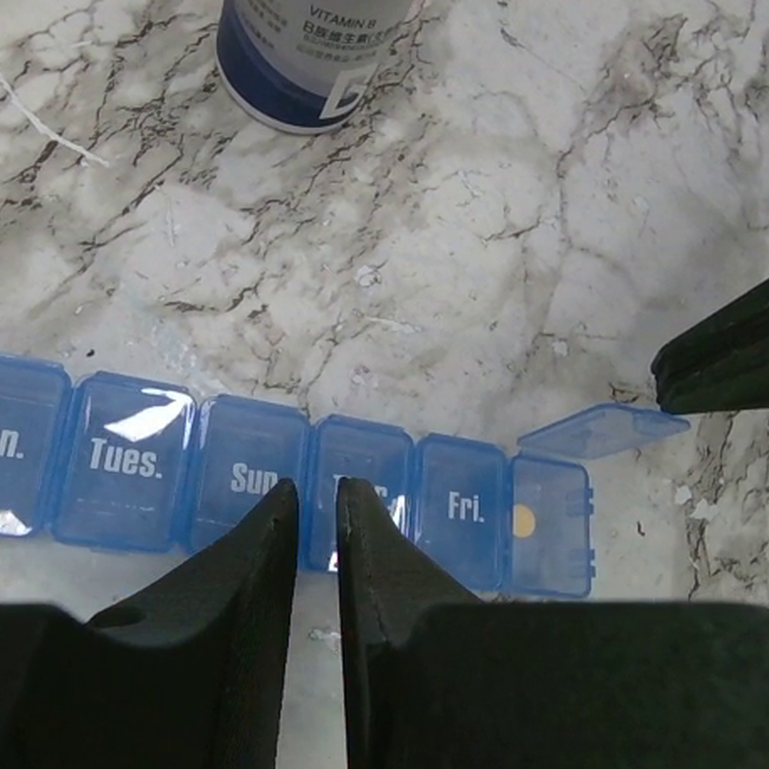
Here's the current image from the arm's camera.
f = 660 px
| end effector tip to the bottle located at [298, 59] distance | 5 inches. |
